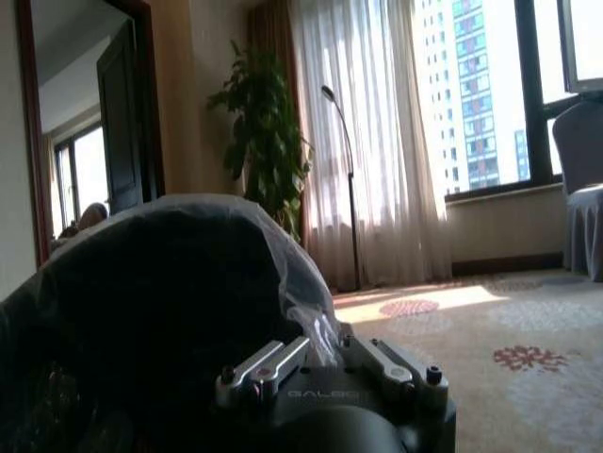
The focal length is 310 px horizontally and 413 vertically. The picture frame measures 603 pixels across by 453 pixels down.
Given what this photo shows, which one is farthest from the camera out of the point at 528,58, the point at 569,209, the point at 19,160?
the point at 528,58

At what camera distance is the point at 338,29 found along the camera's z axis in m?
2.978

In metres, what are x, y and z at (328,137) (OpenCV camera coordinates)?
(0.243, -0.719, 3.045)

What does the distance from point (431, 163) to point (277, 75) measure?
1.395 metres

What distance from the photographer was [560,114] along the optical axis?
2210 millimetres

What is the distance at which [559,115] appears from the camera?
222.8 centimetres

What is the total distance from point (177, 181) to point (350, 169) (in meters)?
1.532

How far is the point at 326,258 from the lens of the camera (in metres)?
3.069

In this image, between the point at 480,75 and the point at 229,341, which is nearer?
the point at 229,341

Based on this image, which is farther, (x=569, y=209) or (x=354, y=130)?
(x=354, y=130)

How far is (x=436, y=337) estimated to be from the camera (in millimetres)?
1358

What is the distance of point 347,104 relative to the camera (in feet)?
9.675

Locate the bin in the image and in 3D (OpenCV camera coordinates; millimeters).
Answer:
(161, 310), at (-99, 40, 212)

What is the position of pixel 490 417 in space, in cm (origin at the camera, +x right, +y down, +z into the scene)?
(48.0, 35.4, 77.9)

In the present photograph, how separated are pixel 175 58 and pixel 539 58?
2.968 m

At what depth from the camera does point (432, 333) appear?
4.585 ft

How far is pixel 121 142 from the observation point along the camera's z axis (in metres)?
2.786

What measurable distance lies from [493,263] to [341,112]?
1.658 metres
